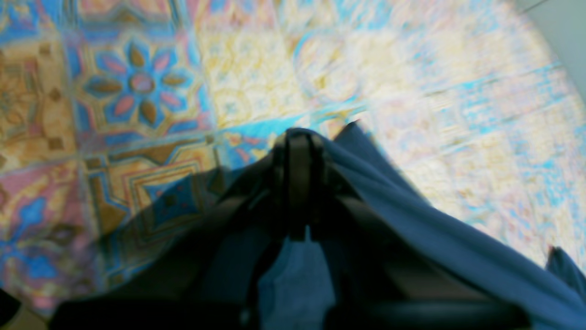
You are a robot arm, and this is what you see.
[request] How much more remote from the camera is the spot at pixel (314, 98) than the spot at pixel (89, 54) in centimetres? Digits only.
[reply] 7.4
[request] camera-to-spot at pixel (470, 95) minus camera-to-spot at pixel (52, 160) in centimetres? Digits only.
[reply] 22.7
[request] What's the distance from my viewpoint to the spot at pixel (354, 89) in centimetres? Digits only.
[reply] 28.1
[request] From this vantage point, how far off is the spot at pixel (422, 197) in centimetres? Digits only.
[reply] 29.3
[request] Looking at this photo, what's the depth of the spot at pixel (543, 228) in centimetres? Digits only.
[reply] 40.4
